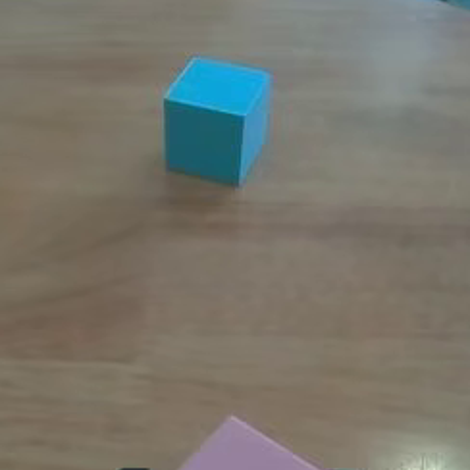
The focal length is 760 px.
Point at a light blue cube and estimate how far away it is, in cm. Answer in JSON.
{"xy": [214, 106], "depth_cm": 25.8}
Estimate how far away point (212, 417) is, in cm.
20.8
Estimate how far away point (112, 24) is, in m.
0.360
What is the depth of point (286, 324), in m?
0.231
